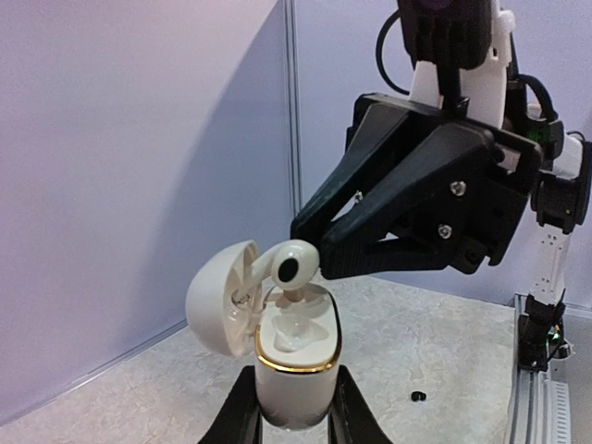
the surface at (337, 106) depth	906 mm
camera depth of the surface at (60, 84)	423 mm
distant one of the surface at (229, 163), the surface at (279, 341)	the surface at (229, 163)
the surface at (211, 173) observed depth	766 mm
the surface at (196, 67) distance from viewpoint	668 mm
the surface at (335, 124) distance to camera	926 mm
